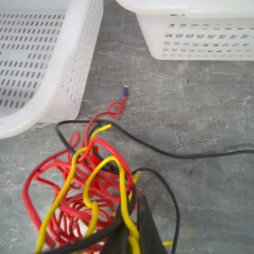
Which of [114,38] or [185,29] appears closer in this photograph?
[185,29]

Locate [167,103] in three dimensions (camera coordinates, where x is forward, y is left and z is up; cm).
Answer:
(19.0, -5.5, 3.0)

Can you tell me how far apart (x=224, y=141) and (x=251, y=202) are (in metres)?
0.07

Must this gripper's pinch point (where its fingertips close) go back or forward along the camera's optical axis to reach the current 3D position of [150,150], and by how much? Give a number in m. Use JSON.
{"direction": "forward", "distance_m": 0.083}

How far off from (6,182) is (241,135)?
303 millimetres

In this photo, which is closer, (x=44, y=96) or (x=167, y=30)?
(x=44, y=96)

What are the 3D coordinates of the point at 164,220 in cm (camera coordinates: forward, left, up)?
(15.9, -4.2, -9.7)

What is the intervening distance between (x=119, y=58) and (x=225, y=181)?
0.679ft

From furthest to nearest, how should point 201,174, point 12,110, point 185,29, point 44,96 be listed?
point 12,110 > point 201,174 > point 185,29 > point 44,96

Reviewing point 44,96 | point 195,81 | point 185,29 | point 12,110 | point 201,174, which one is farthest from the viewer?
point 12,110

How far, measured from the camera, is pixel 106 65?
0.22 metres

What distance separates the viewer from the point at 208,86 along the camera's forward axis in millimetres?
188

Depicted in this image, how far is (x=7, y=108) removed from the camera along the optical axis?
0.21 metres

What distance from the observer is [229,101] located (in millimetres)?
179

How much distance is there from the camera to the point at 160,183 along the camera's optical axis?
0.552 ft

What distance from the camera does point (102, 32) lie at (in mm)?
233

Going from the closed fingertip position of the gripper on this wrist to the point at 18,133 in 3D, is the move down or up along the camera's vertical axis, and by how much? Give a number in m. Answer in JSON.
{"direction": "up", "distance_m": 0.044}

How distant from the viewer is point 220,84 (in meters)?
0.19

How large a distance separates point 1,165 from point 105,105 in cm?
16.0

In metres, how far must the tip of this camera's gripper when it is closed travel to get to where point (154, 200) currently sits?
0.08

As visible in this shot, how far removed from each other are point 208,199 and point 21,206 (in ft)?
0.73

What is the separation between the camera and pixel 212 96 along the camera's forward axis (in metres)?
0.18

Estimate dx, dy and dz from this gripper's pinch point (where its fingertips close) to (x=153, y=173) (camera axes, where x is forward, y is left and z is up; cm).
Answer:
(7.5, -2.9, -0.4)

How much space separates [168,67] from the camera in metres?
0.20

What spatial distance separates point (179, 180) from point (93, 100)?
15.1 centimetres

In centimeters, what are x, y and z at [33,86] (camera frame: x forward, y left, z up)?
(21.8, 14.1, 5.7)

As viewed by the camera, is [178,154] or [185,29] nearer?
[185,29]
